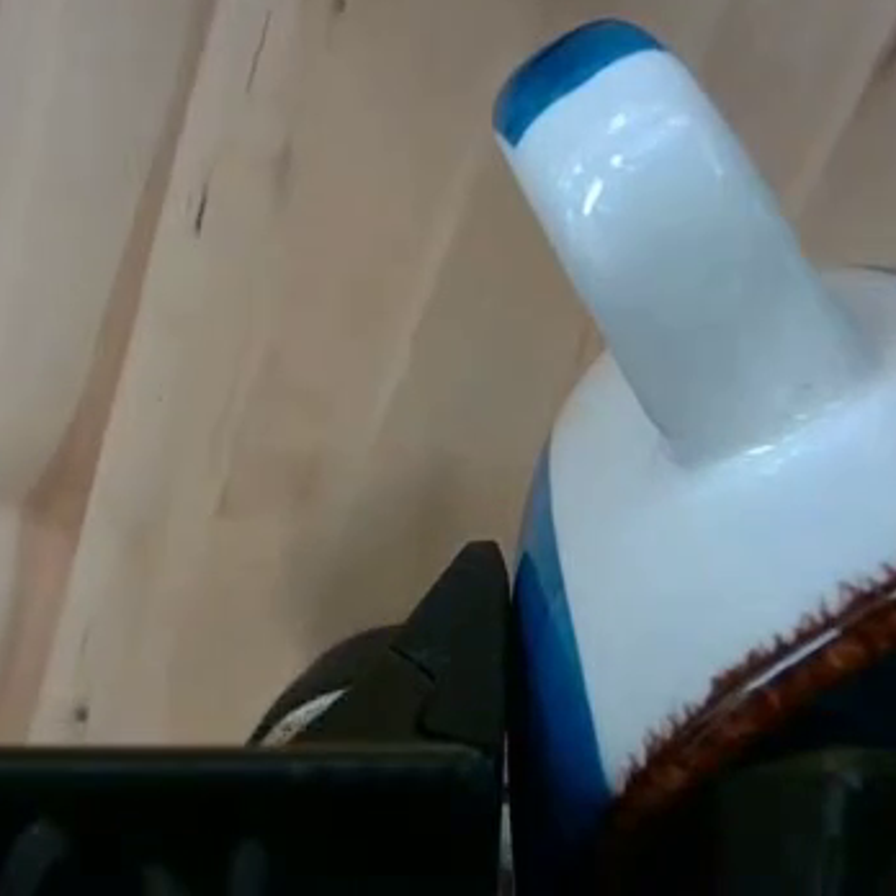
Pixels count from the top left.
the white handle @ (735, 343) width, estimated: 15 millimeters
the white handle @ (735, 343) tip-to-tip length: 35 millimeters
the white handle @ (735, 343) camera distance: 62 millimeters
